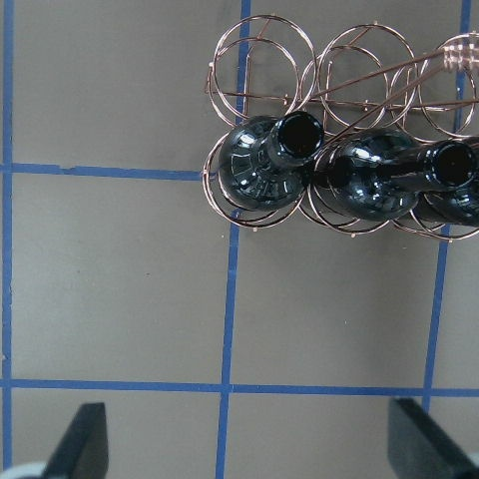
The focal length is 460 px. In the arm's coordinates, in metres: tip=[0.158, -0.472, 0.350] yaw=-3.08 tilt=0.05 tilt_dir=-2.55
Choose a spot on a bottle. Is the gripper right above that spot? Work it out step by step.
Bottle: at (254, 175)
Going straight down, the gripper lands at: (208, 270)
Offset right in the picture ≈ 0.028 m
Offset up in the picture ≈ 0.091 m
Picture right, in the arm's axes = (cos(yaw), sin(yaw)) = (cos(-3.08), sin(-3.08)) = (-0.998, -0.062)
Picture up, in the arm's axes = (-sin(yaw), cos(yaw)) = (0.062, -0.998)
Move = offset right × picture right + offset up × picture up = 0.028 × (-0.998, -0.062) + 0.091 × (0.062, -0.998) = (-0.022, -0.093) m
Goal = tip + move = (0.158, -0.472) + (-0.022, -0.093) = (0.136, -0.565) m
Distance to move = √((-0.022)² + (-0.093)²) = 0.096 m
Lined up (within 0.02 m)? 0.096 ≥ 0.02, so no
